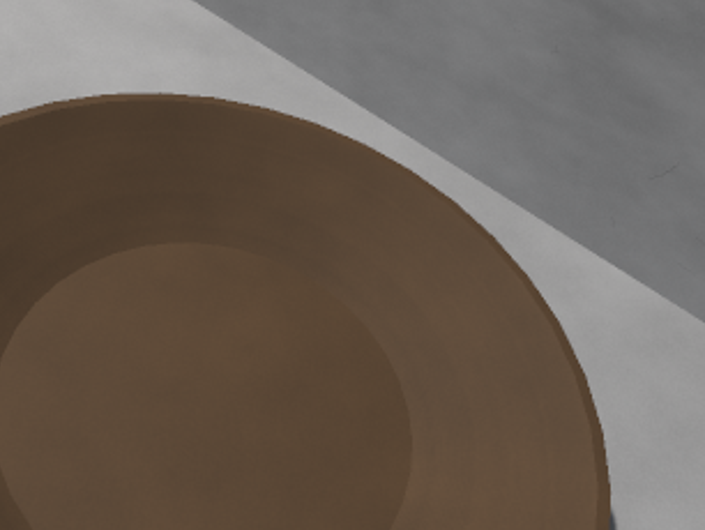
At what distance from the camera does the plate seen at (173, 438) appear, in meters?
Somewhere near 0.162 m.
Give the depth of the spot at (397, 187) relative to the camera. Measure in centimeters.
It's 21.6 cm away.
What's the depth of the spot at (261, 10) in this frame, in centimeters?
It's roughly 29.6 cm from the lens.
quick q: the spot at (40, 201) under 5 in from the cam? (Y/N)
N
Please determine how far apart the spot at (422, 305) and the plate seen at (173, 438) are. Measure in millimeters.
I get 76 mm.
